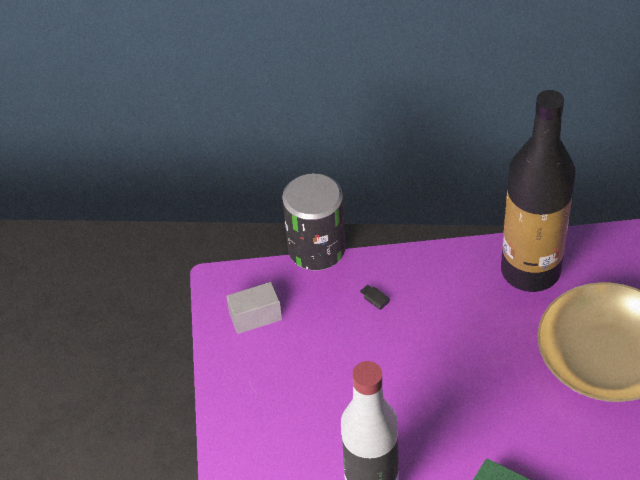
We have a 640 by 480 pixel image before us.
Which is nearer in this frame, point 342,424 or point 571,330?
point 342,424

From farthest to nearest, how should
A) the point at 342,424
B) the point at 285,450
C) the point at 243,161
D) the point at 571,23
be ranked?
1. the point at 243,161
2. the point at 571,23
3. the point at 285,450
4. the point at 342,424

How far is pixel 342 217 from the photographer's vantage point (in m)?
1.709

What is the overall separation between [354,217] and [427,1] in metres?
0.482

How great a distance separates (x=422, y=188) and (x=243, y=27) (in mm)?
429

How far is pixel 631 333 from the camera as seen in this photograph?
5.463ft

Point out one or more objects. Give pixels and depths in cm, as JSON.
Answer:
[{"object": "bottle", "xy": [538, 202], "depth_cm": 158.3}, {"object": "can", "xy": [314, 221], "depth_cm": 167.3}]

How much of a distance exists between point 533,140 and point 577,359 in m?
0.280

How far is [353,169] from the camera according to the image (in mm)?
2179

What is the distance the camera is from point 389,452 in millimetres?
1455

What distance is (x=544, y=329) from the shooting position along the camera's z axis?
164.5cm

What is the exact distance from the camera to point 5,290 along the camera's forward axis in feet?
5.770

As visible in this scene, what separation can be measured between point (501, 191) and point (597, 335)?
571 millimetres

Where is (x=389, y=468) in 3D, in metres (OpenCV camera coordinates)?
(0.075, 0.245, 1.481)

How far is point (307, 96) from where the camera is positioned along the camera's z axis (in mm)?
2058

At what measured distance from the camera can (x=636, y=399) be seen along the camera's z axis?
61.81 inches

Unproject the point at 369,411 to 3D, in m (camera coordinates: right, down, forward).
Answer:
(0.050, 0.175, 1.404)

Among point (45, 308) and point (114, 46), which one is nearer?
point (45, 308)
